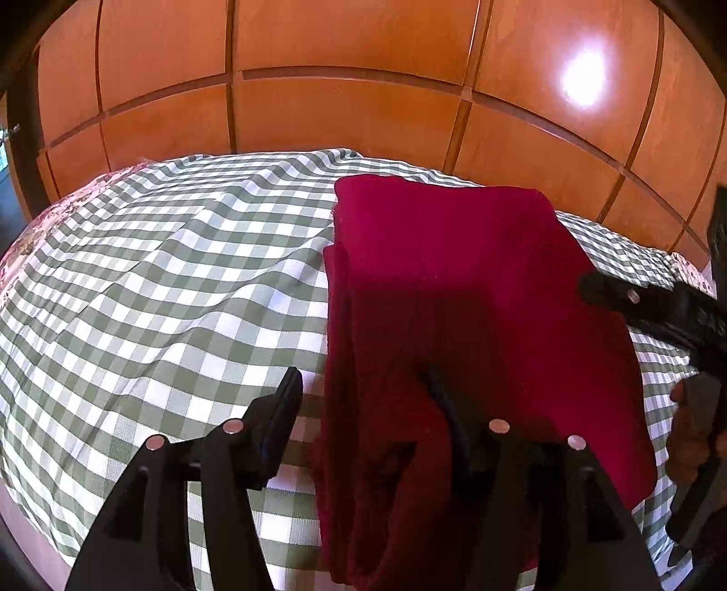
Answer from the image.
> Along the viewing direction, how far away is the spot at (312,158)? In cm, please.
I'd say 33.6 cm.
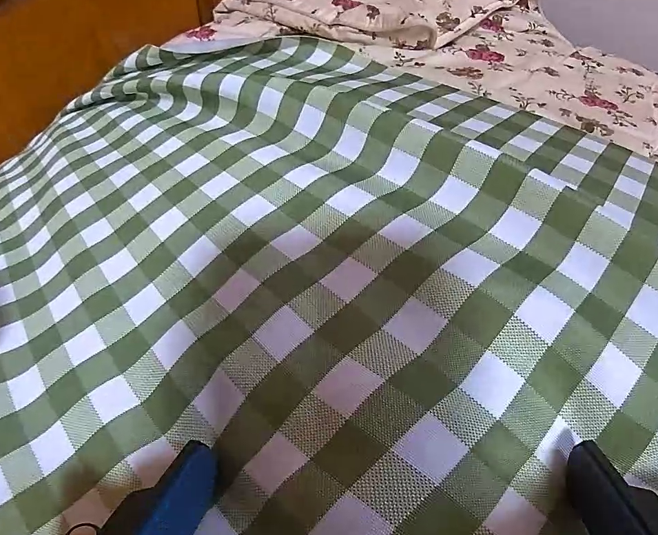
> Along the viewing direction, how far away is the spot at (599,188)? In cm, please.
I'd say 16.3 cm.
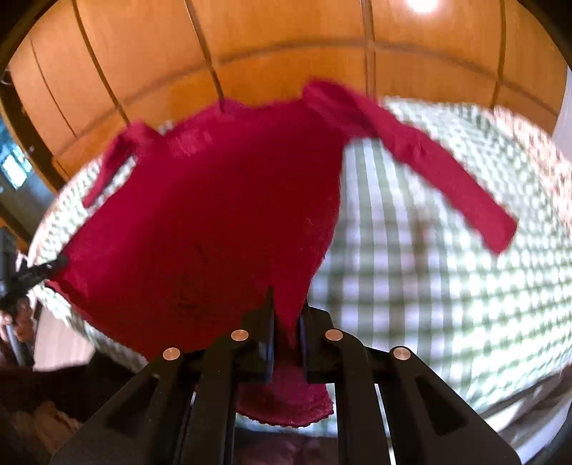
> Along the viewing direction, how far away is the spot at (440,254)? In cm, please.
I'd say 17.3 cm.
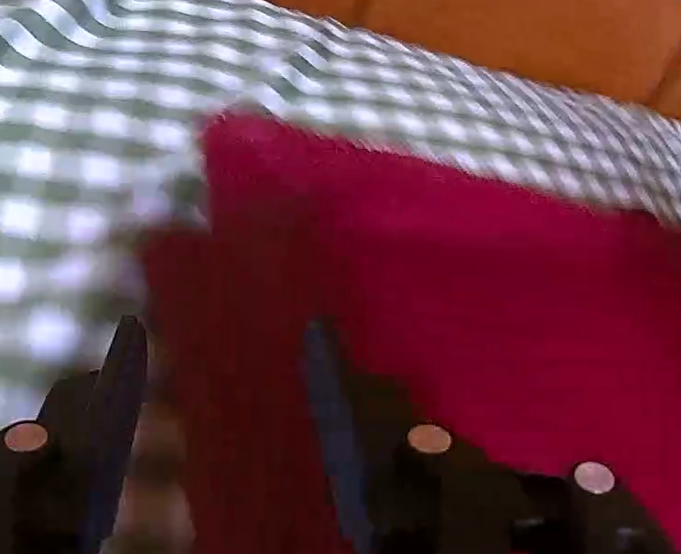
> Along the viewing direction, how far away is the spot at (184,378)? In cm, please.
I'd say 18.7 cm.
